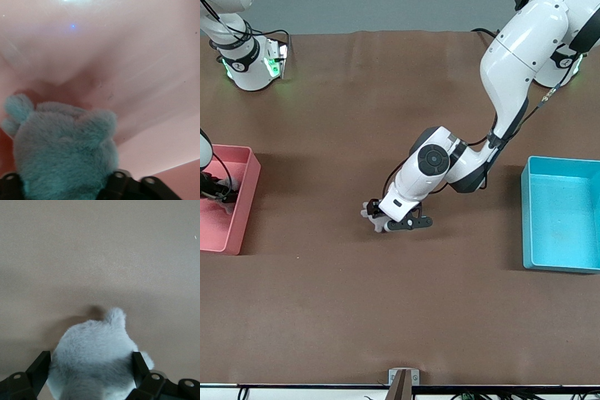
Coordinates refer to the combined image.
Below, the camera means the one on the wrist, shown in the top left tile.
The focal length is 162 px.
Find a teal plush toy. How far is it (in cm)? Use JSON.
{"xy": [65, 154], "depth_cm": 11.3}
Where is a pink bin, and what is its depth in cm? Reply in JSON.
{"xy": [141, 58], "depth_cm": 13.2}
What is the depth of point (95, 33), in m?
0.122
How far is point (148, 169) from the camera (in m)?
0.199
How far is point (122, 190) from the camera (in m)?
0.092
